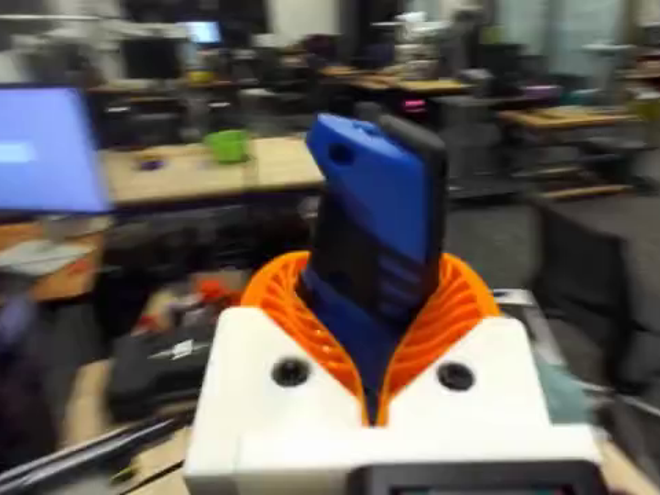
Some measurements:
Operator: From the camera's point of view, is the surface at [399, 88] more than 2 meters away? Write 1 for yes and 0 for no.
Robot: 1
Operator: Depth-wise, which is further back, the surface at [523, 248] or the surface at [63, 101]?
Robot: My answer is the surface at [523, 248].
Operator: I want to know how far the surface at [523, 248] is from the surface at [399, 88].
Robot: Estimated: 2.40 meters.
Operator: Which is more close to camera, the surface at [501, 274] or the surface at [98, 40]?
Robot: The surface at [501, 274] is nearer.
